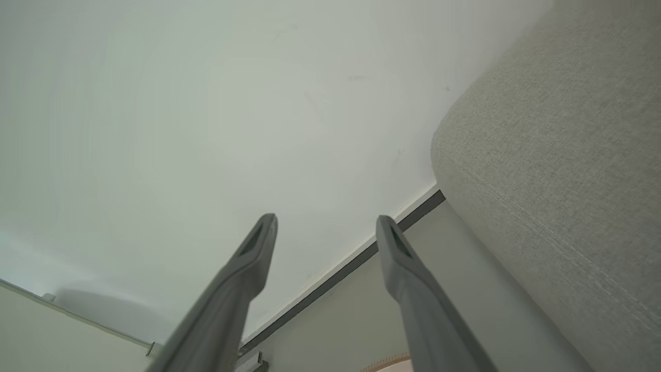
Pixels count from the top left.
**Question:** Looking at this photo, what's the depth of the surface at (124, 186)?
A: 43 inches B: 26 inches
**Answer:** B

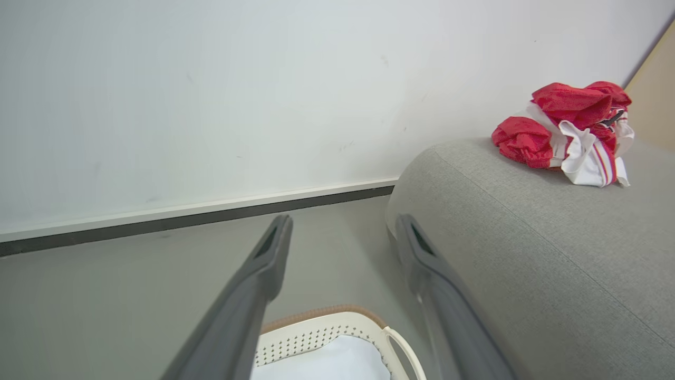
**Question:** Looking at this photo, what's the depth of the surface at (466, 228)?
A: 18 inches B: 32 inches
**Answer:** A

